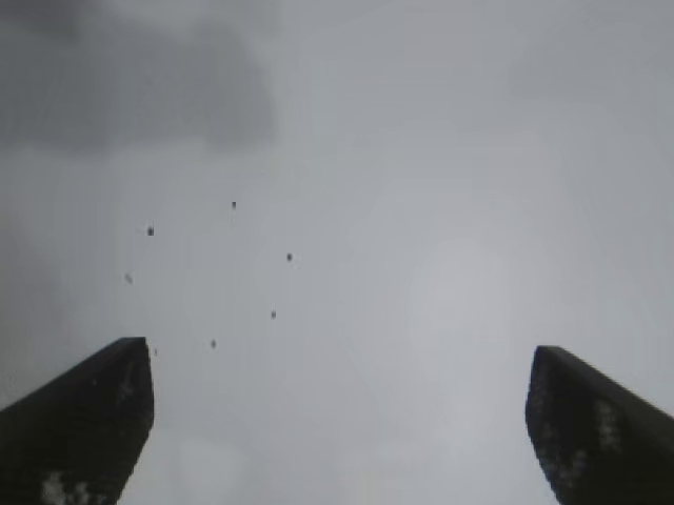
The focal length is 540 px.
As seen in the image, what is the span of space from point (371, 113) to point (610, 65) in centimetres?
13.3

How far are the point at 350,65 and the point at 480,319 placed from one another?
164 mm

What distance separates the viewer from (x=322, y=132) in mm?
289

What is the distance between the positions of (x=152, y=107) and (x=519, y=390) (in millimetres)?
268

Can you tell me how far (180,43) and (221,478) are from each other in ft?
0.82

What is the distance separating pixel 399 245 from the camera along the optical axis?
12.07 inches

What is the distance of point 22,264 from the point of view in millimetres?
290

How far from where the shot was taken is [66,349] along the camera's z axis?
30.3 cm

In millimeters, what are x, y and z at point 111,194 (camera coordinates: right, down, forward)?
(-118, -25, 287)

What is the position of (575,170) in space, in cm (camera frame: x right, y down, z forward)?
(13.6, -3.9, 30.6)

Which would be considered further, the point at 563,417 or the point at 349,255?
the point at 349,255

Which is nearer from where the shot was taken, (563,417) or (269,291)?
(563,417)

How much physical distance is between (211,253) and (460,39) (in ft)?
0.58

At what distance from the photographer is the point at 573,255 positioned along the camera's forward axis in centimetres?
31.7

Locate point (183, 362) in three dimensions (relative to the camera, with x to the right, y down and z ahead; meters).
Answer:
(-0.087, 0.070, 0.311)

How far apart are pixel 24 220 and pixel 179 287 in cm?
8.5

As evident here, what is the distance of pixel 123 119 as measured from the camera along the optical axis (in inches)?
10.96

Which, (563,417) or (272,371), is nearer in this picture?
(563,417)

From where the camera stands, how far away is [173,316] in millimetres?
304

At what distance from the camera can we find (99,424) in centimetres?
9.8

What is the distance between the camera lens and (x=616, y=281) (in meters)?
0.32
